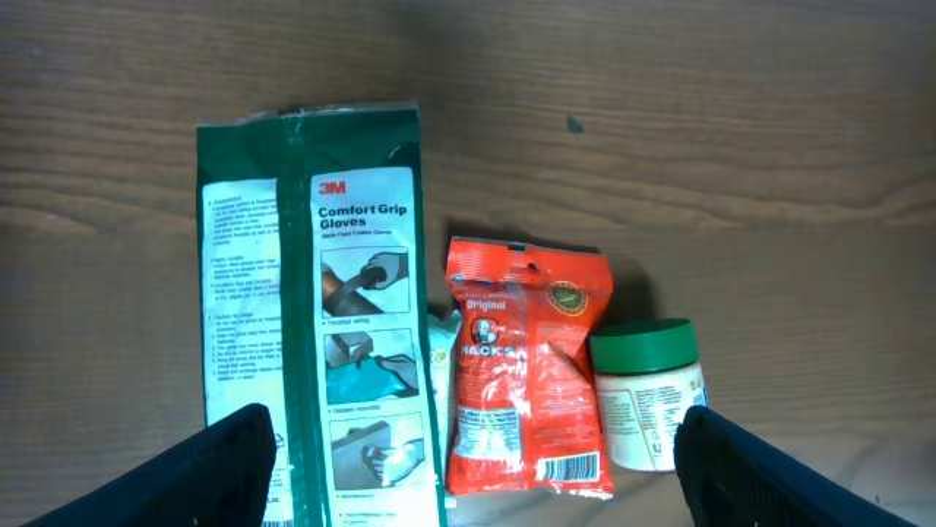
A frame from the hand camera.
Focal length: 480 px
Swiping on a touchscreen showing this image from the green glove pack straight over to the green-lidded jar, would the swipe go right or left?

Right.

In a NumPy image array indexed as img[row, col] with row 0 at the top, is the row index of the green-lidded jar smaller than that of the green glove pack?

No.

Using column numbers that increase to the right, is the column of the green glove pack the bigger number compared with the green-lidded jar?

No.

